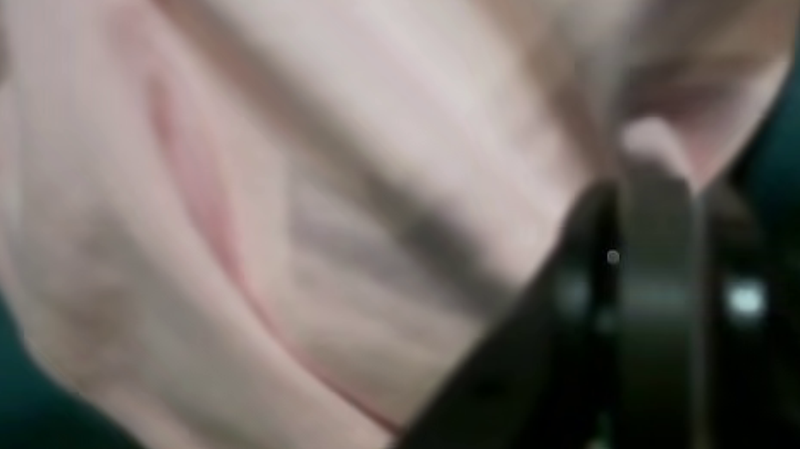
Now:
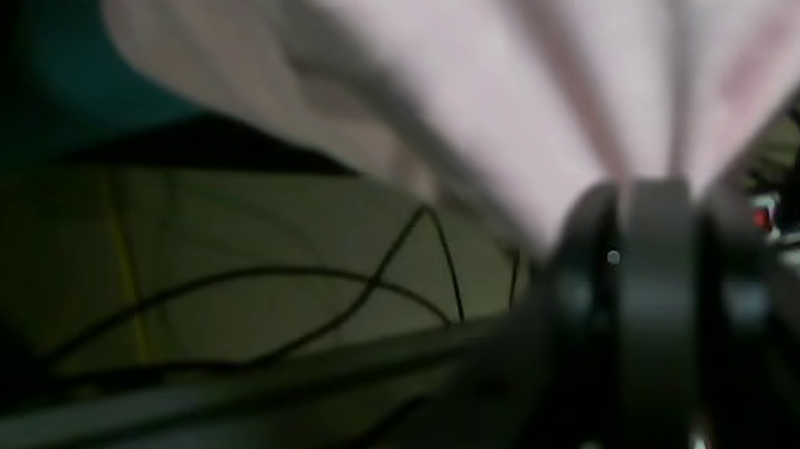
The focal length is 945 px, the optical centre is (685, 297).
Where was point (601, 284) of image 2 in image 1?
on the gripper
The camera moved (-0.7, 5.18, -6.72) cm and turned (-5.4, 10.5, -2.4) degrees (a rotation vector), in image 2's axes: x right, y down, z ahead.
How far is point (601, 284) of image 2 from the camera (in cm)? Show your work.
Same point in image 1: it moves with the camera, so can't triangulate
Depth ≈ 9.8 cm
